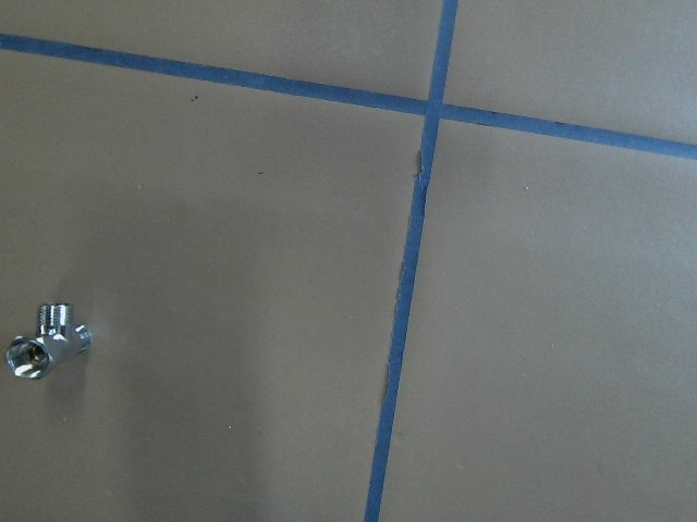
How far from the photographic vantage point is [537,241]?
0.352m

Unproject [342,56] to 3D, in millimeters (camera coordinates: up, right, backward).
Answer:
(137, -5, -338)

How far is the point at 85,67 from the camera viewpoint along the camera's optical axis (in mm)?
329

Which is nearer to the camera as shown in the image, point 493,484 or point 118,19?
point 118,19

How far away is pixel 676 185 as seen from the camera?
1.165 feet

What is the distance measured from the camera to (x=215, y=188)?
0.338m

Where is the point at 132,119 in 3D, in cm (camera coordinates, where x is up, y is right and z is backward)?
(9.3, -14.4, -33.2)

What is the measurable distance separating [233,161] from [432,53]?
6.03 inches

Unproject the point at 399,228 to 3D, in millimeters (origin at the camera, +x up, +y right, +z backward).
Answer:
(21, 34, -346)

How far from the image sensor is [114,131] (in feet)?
1.090

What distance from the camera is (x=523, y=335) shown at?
0.354 m

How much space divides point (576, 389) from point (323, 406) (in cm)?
18.0

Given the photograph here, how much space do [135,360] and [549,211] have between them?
0.989 ft

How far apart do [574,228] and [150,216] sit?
291mm

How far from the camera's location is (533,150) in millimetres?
348

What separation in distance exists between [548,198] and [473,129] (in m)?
0.071

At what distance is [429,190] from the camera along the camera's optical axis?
1.134 ft

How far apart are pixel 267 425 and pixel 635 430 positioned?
10.35 inches

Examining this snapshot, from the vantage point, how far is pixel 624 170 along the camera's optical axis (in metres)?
0.353
